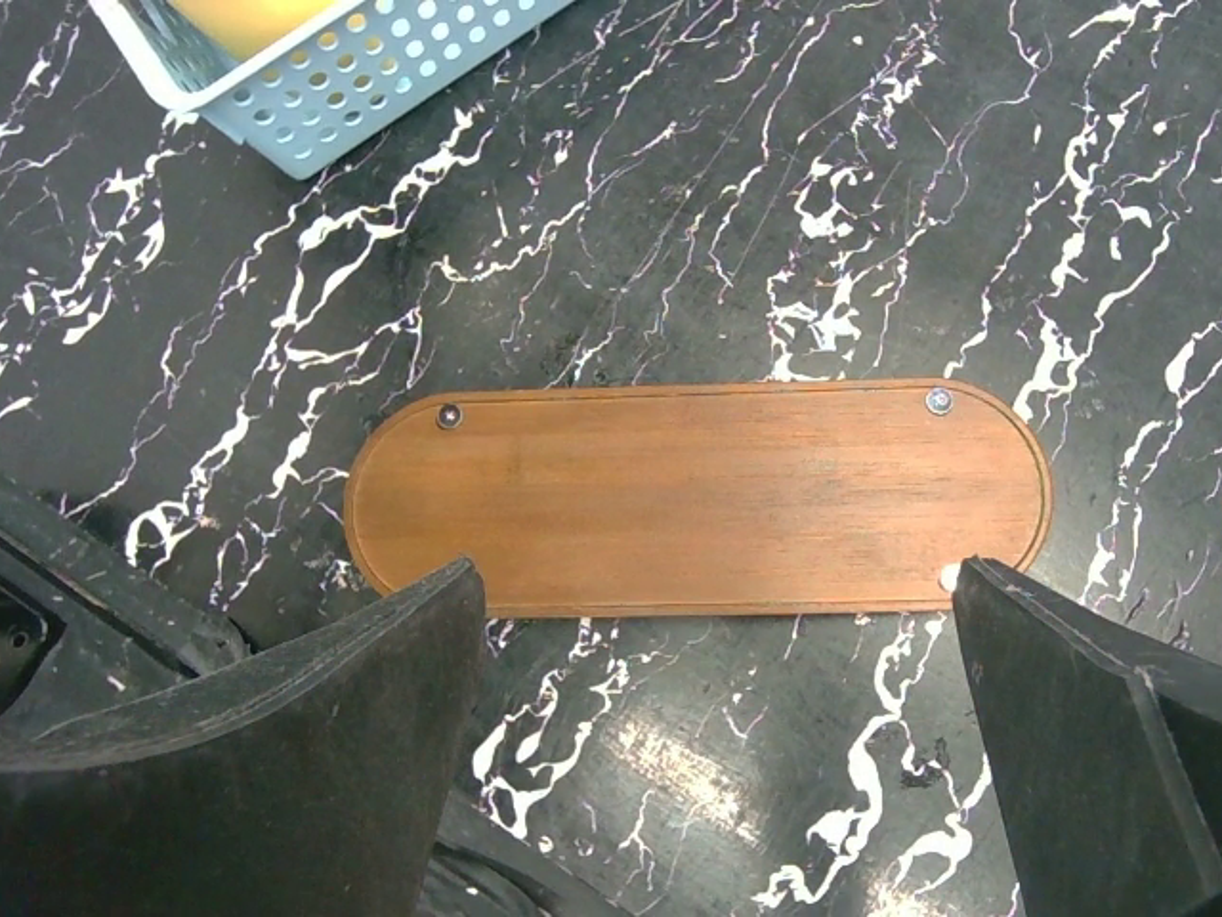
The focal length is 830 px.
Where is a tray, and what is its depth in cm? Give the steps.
Position in the image: (686, 461)
Opposite edges: (346, 509), (1052, 493)
Size in pixels = √((1052 - 346)² + (509 - 493)²) = 706 px
True size ≈ 30.8 cm
Depth = focal length · true size / size in pixels = 830 · 30.8 / 706 = 36.2 cm
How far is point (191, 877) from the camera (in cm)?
6.7
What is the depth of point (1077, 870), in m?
0.10
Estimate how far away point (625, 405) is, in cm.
36.8
